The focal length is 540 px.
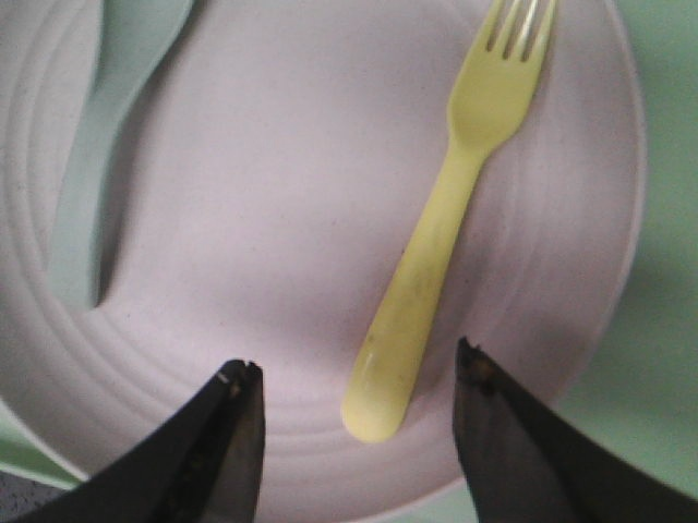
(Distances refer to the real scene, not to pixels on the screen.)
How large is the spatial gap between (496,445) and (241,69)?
0.150 metres

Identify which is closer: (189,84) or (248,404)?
(248,404)

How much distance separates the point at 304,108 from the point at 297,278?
0.060m

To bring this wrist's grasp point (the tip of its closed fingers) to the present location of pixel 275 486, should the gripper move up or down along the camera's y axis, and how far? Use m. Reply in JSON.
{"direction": "down", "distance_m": 0.049}

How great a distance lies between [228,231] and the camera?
0.192m

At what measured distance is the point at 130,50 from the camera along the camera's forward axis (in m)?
0.184

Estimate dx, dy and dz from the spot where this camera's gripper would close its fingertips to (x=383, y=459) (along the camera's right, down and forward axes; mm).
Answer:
(10, 41, 70)

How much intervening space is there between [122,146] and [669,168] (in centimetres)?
19.1

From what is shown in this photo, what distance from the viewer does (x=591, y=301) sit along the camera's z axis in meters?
0.170

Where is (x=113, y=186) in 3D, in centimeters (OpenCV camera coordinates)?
(-8.3, -2.2, 19.3)

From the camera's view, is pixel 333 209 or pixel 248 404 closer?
pixel 248 404

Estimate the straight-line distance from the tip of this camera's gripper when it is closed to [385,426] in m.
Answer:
0.076

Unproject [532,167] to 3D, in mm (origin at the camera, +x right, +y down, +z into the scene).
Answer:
(65, -28, 188)

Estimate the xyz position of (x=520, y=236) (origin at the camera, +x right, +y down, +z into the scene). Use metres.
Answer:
(0.062, -0.004, 0.190)

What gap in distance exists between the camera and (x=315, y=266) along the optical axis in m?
0.193

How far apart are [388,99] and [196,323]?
105mm

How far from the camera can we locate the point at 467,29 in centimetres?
18.5

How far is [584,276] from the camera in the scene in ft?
0.571

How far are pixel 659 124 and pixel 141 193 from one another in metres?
0.182

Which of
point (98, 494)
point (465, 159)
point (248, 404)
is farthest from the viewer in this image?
point (465, 159)

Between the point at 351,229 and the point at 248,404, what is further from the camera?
the point at 351,229

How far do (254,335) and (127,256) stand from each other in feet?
0.177

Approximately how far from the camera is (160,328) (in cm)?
19.5

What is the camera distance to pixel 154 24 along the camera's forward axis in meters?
0.178

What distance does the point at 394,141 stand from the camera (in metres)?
0.189

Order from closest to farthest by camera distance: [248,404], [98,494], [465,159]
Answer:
[98,494] < [248,404] < [465,159]

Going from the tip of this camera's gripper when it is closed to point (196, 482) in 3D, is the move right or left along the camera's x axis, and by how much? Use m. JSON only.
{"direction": "left", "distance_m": 0.024}
